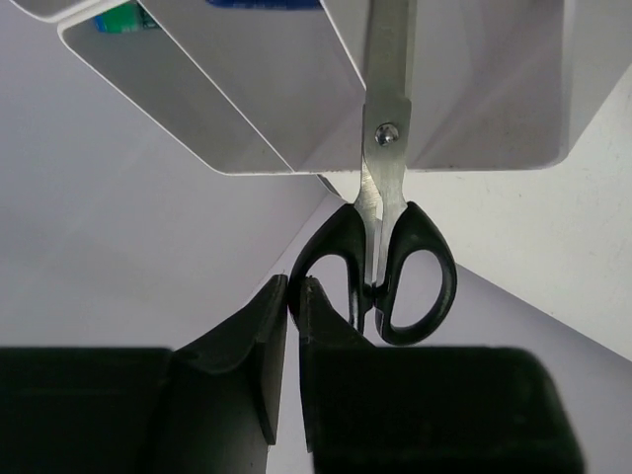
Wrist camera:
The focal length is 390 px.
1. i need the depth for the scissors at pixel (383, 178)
13cm
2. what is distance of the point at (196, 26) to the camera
12cm
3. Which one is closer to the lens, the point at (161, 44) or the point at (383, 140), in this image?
the point at (383, 140)
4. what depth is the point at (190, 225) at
63cm
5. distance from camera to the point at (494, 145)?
13cm
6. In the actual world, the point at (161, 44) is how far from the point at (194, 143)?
5cm
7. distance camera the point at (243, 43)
13cm
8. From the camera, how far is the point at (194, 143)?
20cm
